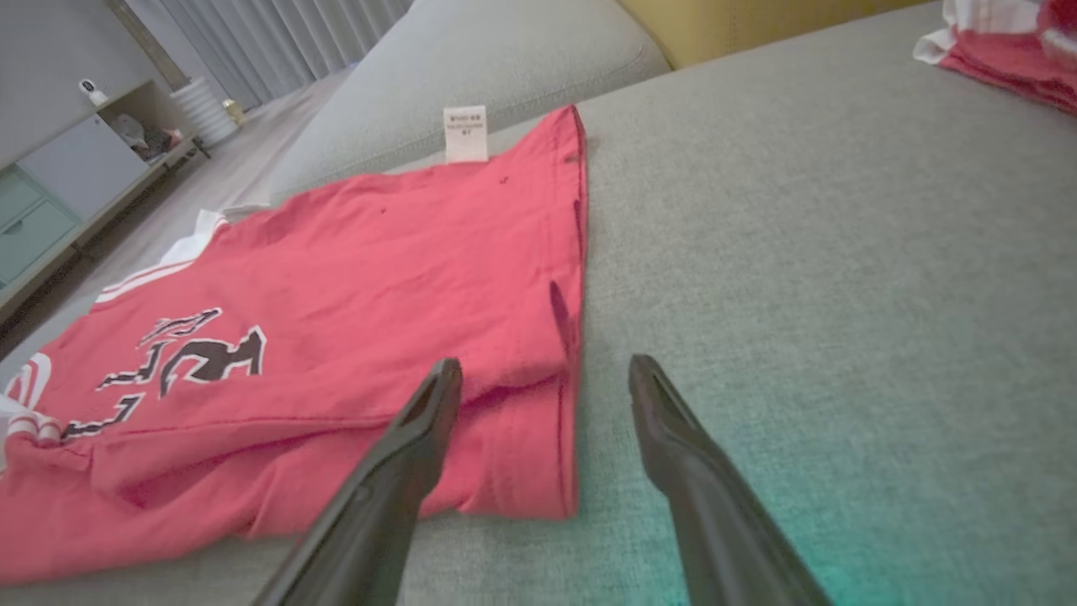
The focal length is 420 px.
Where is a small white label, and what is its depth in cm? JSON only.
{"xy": [465, 119], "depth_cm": 24.8}
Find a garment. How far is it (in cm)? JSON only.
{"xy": [323, 322], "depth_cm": 18.8}
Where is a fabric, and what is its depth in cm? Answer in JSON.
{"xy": [522, 57], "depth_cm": 49.6}
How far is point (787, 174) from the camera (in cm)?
16.6
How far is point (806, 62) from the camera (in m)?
0.233
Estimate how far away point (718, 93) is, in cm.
23.4
